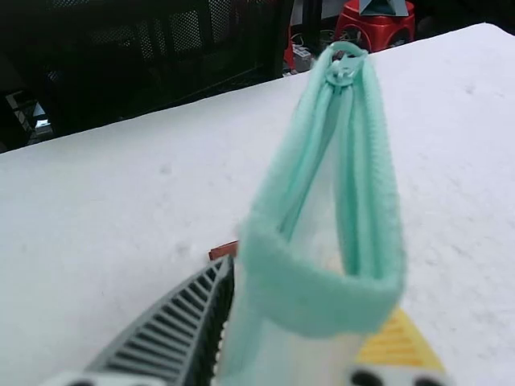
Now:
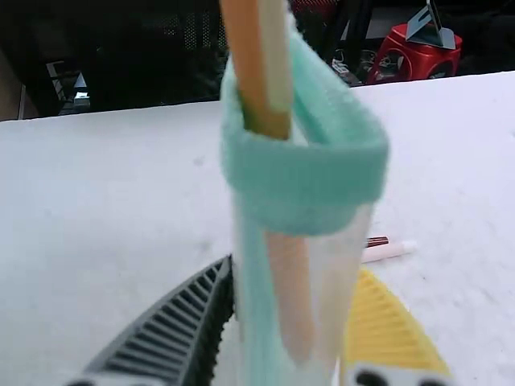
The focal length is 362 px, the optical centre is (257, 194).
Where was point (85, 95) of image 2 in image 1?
[46, 122]
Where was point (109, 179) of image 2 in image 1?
[79, 203]
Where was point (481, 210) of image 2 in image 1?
[444, 170]
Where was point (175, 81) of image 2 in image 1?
[133, 94]
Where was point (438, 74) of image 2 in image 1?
[398, 41]
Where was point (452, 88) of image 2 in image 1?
[403, 55]
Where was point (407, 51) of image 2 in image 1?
[363, 25]
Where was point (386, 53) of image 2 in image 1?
[344, 30]
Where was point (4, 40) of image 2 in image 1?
out of view
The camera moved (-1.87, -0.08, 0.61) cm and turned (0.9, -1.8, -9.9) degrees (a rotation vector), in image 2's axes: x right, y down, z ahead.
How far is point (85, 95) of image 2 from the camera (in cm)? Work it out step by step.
In image 1: (46, 122)
Lens distortion: small
Without the rotation = (46, 122) rotated by (-0.9, 1.8, 9.9) degrees = (76, 96)
Shift in x = 76 - 85 = -9 px, too small to triangulate
Estimated depth ≈ 66.7 cm
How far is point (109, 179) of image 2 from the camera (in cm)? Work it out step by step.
In image 1: (79, 203)
Lens distortion: small
Without the rotation = (79, 203) rotated by (-0.9, 1.8, 9.9) degrees = (93, 179)
Shift in x = 93 - 109 = -16 px
Pixels from centre = 93 - 257 = -164 px
Depth = (focal length × move right - pixels from centre × move ahead) / shift = (362 × (-1.87) - (-164) × 0.61) / (-16) = (-676.94 - (-100.04)) / (-16) = -576.9 / (-16) = 36.1 cm
